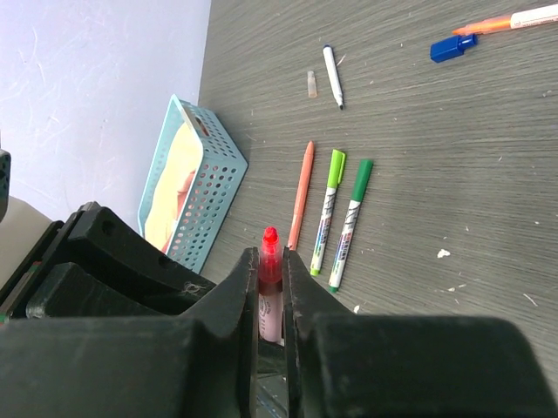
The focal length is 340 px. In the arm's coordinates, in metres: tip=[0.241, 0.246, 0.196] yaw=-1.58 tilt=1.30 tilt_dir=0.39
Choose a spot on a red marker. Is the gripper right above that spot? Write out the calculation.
Red marker: pixel (270, 274)
Going straight down, the gripper lands at: (472, 268)
Error right in the picture ≈ 0.010 m (as if seen from straight overhead; perspective puts the point's pixel left of the landing spot)
Error up in the picture ≈ -0.010 m
Picture right, in the arm's axes = (cos(yaw), sin(yaw)) = (cos(-1.58), sin(-1.58)) = (-0.009, -1.000)
Picture up, in the arm's axes = (-sin(yaw), cos(yaw)) = (1.000, -0.009)
Move = error right × picture right + error up × picture up = 0.010 × (-0.009, -1.000) + (-0.010) × (1.000, -0.009) = (-0.010, -0.010) m
Goal = tip + move = (0.241, 0.246) + (-0.010, -0.010) = (0.231, 0.236) m
Distance to move = √((-0.010)² + (-0.010)²) = 0.014 m
Lined up (within 0.02 m)? 0.014 < 0.02, so yes
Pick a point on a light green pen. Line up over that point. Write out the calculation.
Light green pen: pixel (337, 157)
Going straight down, the gripper lands at: (472, 268)
Error right in the picture ≈ -0.116 m
Error up in the picture ≈ 0.123 m
Picture right, in the arm's axes = (cos(yaw), sin(yaw)) = (cos(-1.58), sin(-1.58)) = (-0.009, -1.000)
Picture up, in the arm's axes = (-sin(yaw), cos(yaw)) = (1.000, -0.009)
Move = error right × picture right + error up × picture up = -0.116 × (-0.009, -1.000) + 0.123 × (1.000, -0.009) = (0.124, 0.115) m
Goal = tip + move = (0.241, 0.246) + (0.124, 0.115) = (0.365, 0.361) m
Distance to move = √(0.124² + 0.115²) = 0.169 m
Lined up before moving (within 0.02 m)? 0.169 ≥ 0.02, so no
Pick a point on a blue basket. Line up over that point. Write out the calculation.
Blue basket: pixel (221, 170)
Going straight down, the gripper lands at: (472, 268)
Error right in the picture ≈ -0.318 m
Error up in the picture ≈ 0.160 m
Picture right, in the arm's axes = (cos(yaw), sin(yaw)) = (cos(-1.58), sin(-1.58)) = (-0.009, -1.000)
Picture up, in the arm's axes = (-sin(yaw), cos(yaw)) = (1.000, -0.009)
Move = error right × picture right + error up × picture up = -0.318 × (-0.009, -1.000) + 0.160 × (1.000, -0.009) = (0.163, 0.317) m
Goal = tip + move = (0.241, 0.246) + (0.163, 0.317) = (0.404, 0.563) m
Distance to move = √(0.163² + 0.317²) = 0.356 m
Lined up before moving (within 0.02 m)? 0.356 ≥ 0.02, so no
